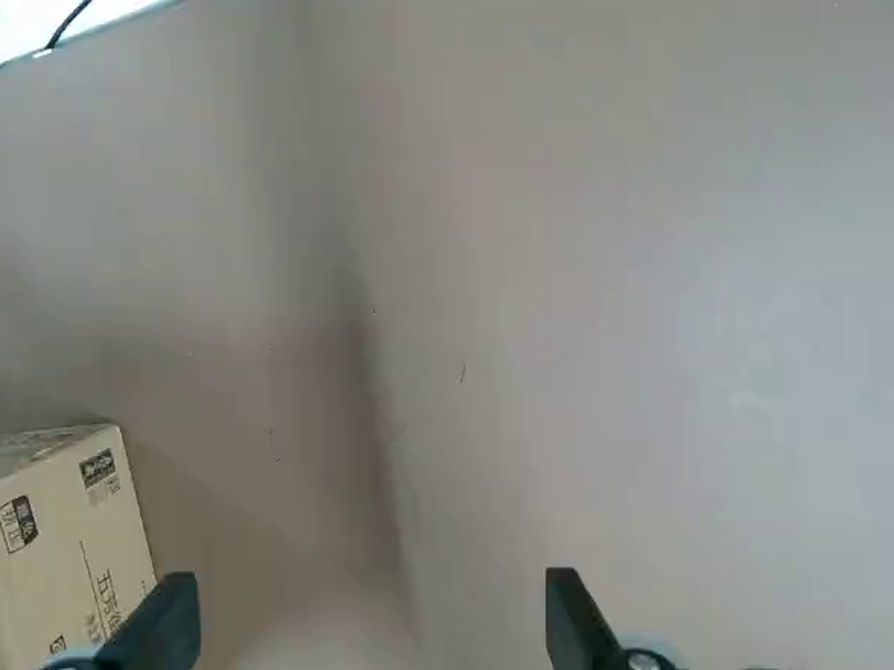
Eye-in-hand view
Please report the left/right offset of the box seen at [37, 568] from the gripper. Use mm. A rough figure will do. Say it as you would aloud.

Two hundred seventy-seven millimetres to the left

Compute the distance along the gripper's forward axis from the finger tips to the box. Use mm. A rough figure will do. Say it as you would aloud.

Two hundred seventy-six millimetres

